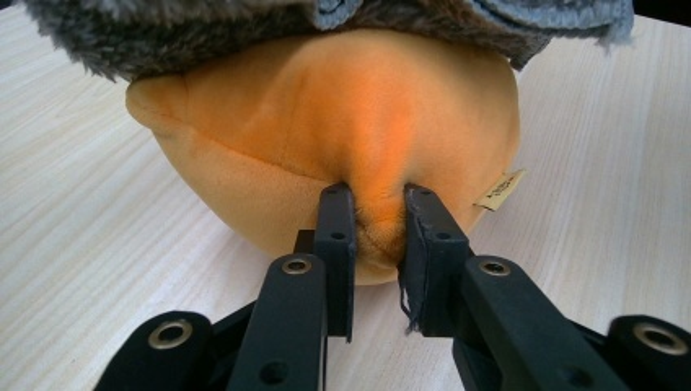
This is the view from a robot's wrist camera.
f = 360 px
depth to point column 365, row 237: 8.9 cm
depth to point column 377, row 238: 8.8 cm
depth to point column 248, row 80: 9.1 cm
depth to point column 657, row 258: 17.0 cm
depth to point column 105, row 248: 17.0 cm
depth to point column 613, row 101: 23.9 cm
